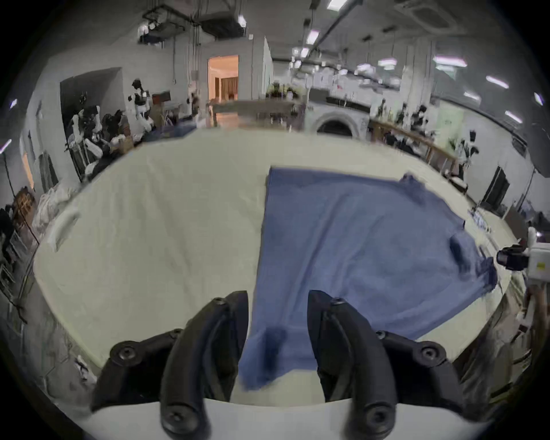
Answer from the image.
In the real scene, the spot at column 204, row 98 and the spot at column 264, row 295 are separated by 267.8 inches, point to point.
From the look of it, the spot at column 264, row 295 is 7.5 inches from the camera.
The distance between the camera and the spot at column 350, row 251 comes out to 9.6 inches.
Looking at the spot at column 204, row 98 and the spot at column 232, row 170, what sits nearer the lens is the spot at column 232, row 170.
